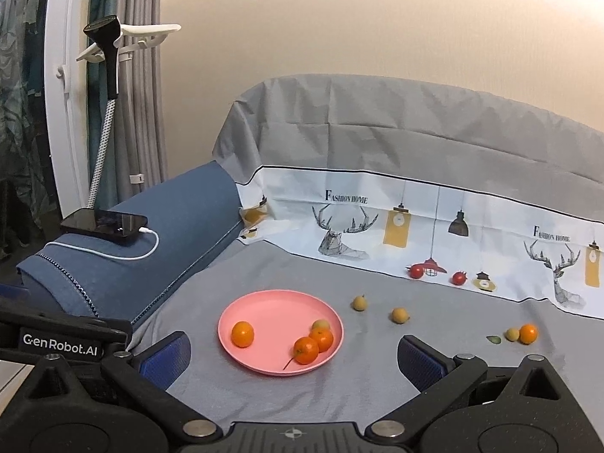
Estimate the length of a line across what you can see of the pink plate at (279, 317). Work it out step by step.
Physical span ~ 19.9 cm
Edge pixels: (218, 333), (343, 333)
Span in pixels = 343 - 218 = 125 px
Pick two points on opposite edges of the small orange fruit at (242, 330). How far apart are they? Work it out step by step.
Physical span ~ 4.1 cm
Edge pixels: (242, 321), (242, 347)
Span in pixels = 347 - 321 = 26 px
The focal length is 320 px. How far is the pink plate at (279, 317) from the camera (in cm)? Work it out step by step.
Depth = focal length * physical span / span in pixels = 320 * 19.9 / 125 = 50.9 cm
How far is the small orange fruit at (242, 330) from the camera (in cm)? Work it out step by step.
Depth = focal length * physical span / span in pixels = 320 * 4.1 / 26 = 50.5 cm
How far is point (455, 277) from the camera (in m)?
0.653
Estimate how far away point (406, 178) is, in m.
0.777
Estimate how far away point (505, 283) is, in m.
0.648
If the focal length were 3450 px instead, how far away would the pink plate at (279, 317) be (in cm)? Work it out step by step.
Depth = focal length * physical span / span in pixels = 3450 * 19.9 / 125 = 549.2 cm
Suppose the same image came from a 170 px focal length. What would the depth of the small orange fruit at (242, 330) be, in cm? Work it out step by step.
Depth = focal length * physical span / span in pixels = 170 * 4.1 / 26 = 26.8 cm
